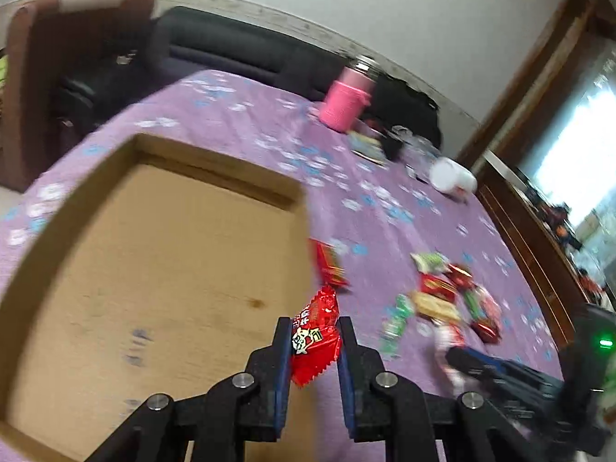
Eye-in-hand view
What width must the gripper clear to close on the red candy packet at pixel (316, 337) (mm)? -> Roughly 20 millimeters.
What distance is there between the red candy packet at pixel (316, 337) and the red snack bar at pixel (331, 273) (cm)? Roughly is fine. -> Roughly 16 centimeters.
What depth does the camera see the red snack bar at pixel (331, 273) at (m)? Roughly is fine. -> Roughly 0.27 meters.
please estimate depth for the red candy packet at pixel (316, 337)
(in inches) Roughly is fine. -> Roughly 4 inches.
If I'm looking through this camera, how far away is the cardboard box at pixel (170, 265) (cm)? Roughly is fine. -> Roughly 21 centimeters.
